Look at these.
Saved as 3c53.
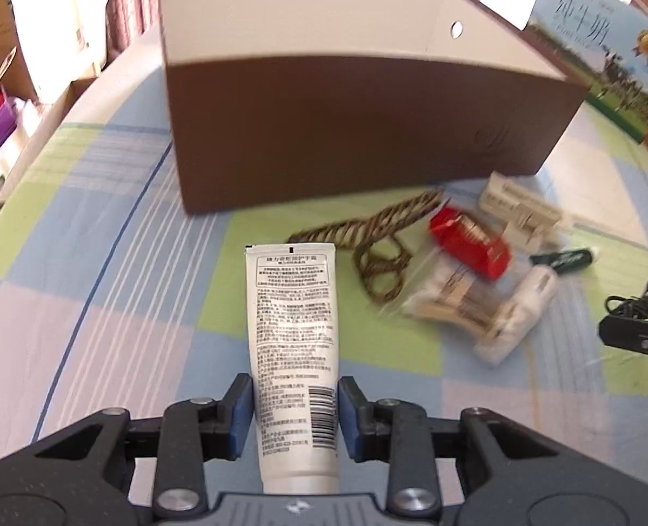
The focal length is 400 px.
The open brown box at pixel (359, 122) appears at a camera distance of 9.4 inches.
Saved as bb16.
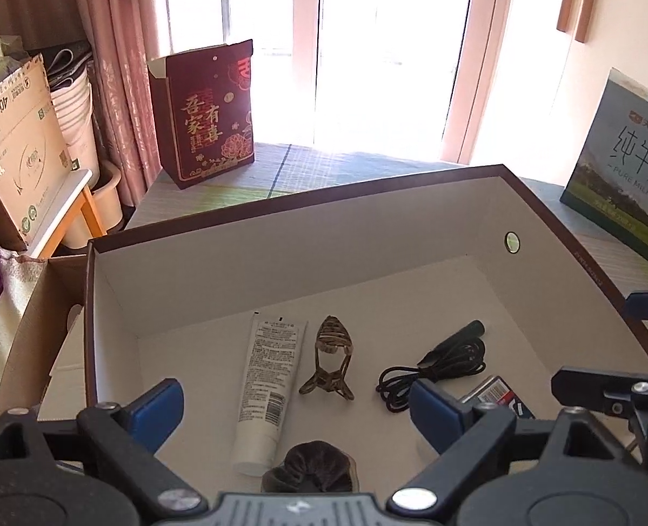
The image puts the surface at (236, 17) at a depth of 49.6 inches.
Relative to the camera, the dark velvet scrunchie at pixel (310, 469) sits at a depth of 8.8 inches.
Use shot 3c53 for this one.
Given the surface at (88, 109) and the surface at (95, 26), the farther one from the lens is the surface at (95, 26).
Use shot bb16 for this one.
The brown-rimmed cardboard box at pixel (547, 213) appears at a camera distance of 11.4 inches.
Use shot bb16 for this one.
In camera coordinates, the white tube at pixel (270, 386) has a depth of 10.9 inches.
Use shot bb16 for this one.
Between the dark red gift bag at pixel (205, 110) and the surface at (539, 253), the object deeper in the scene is the dark red gift bag at pixel (205, 110).
